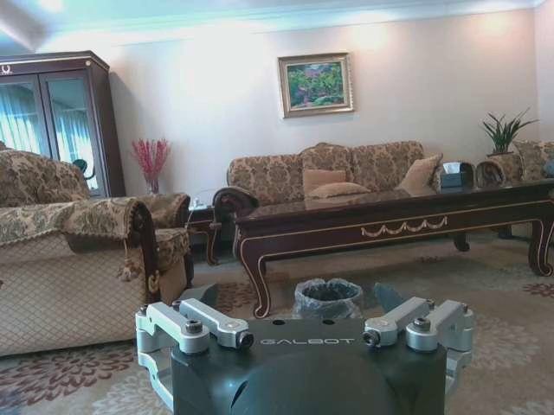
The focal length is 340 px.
Q1. What's the distance from my viewpoint to the surface at (x=118, y=202) (m)? Roughly is fine. Digits only.
A1. 1.4

Q2. which is deeper the surface at (x=93, y=144) or the surface at (x=476, y=218)
A2. surface at (x=93, y=144)

Q3. Need the farther of the surface at (x=290, y=264) and the surface at (x=338, y=308) from the camera.
A3. surface at (x=290, y=264)

Q4. Can you see whether the surface at (x=366, y=84) or the surface at (x=528, y=392) is farther from the camera?
A4. surface at (x=366, y=84)

Q5. Straight-line distance, the surface at (x=290, y=264) to the surface at (x=118, y=202) (m)? Roughly is fine. Digits only.
A5. 1.6

